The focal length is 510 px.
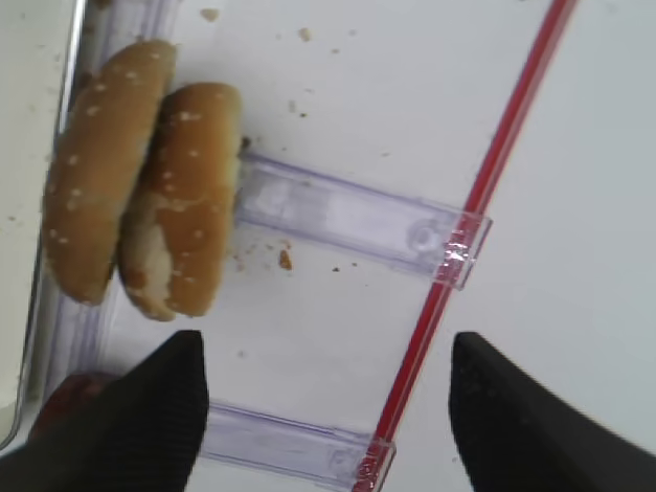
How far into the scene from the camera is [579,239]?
25.1 cm

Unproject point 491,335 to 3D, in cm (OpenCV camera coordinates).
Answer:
(8.5, 4.7, 26.9)

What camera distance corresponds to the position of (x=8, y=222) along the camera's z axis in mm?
239

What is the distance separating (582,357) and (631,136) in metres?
0.116

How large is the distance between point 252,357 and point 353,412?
6.4 cm

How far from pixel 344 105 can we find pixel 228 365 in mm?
146

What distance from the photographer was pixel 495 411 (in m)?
0.093

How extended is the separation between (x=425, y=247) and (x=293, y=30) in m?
0.117

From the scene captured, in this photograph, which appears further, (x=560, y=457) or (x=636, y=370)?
(x=636, y=370)

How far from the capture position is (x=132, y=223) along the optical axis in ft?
0.525

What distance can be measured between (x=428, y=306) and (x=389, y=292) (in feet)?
0.071

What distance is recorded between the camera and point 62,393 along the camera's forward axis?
23.0 centimetres

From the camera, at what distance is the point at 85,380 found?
0.793ft

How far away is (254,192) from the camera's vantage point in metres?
0.239

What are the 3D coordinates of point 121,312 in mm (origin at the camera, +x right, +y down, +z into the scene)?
(-103, 33, 258)

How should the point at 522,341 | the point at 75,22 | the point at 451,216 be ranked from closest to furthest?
the point at 75,22 → the point at 451,216 → the point at 522,341

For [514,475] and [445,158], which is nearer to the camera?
[514,475]

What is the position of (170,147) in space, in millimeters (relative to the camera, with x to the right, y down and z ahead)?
(-49, -31, 158)

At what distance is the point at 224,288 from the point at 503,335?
0.480 ft

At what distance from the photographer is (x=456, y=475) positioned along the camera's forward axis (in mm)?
300

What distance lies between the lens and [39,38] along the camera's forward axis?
0.695ft

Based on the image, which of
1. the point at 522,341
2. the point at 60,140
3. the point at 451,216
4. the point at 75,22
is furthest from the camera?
the point at 522,341
